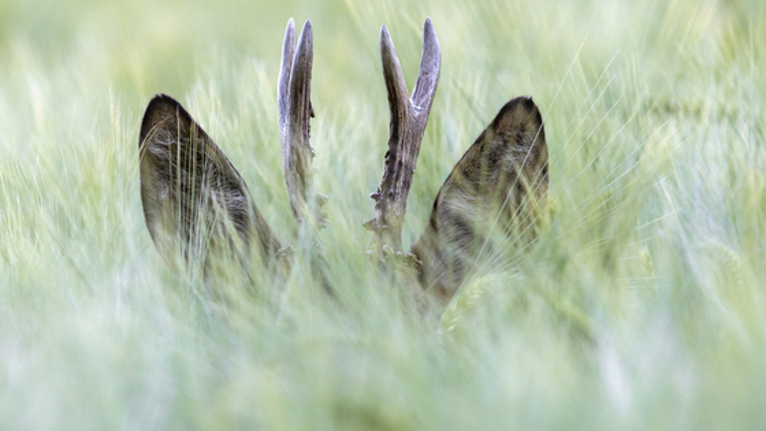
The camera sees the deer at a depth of 900mm.
